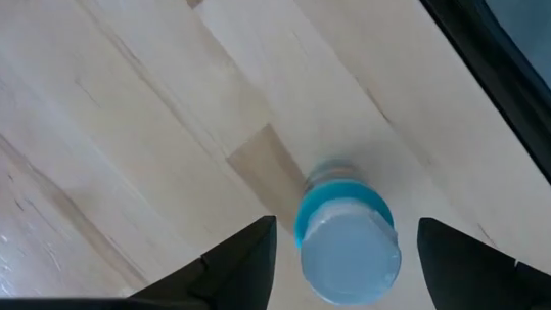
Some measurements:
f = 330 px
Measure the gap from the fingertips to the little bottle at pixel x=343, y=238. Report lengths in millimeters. 21
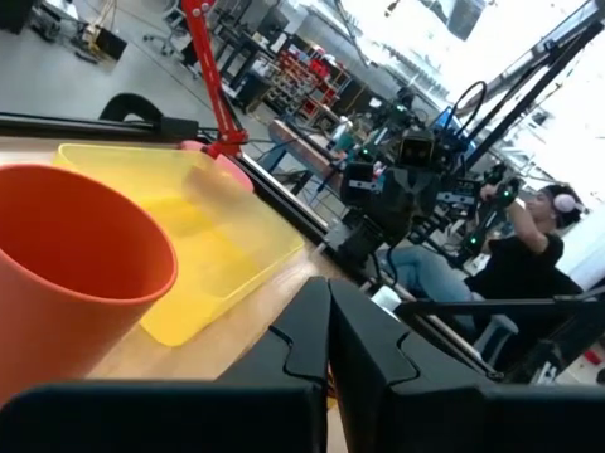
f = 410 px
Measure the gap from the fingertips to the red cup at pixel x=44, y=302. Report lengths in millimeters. 96
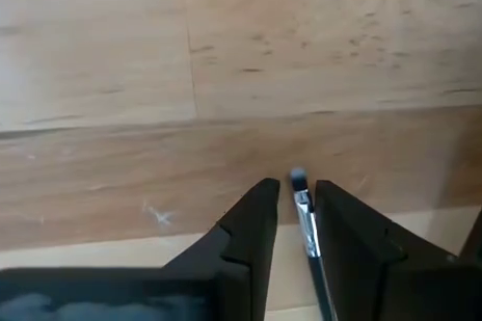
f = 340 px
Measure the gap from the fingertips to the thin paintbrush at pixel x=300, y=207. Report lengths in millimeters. 8
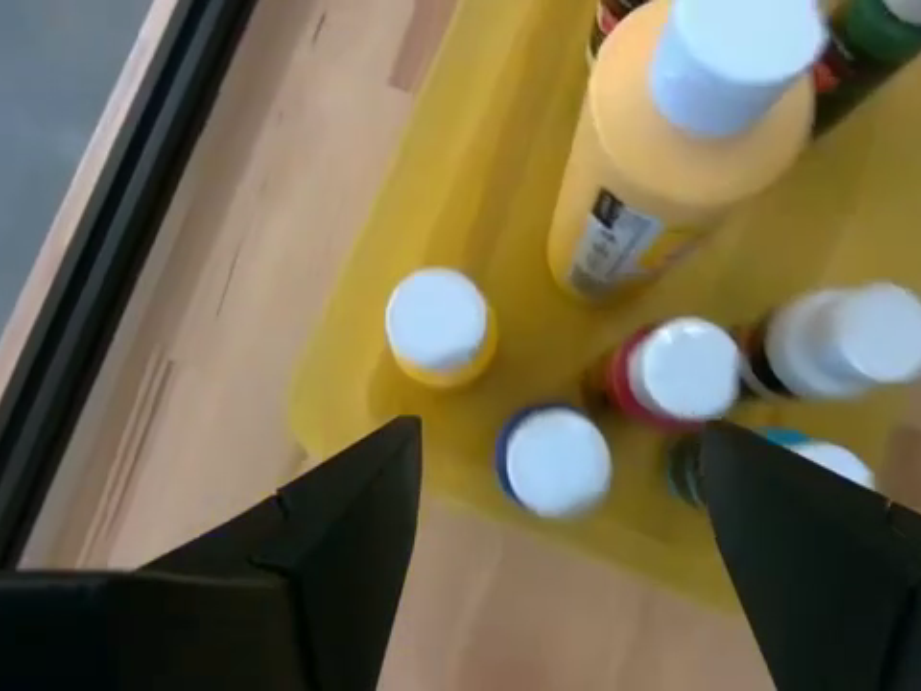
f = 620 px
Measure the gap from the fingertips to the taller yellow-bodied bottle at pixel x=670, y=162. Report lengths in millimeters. 66
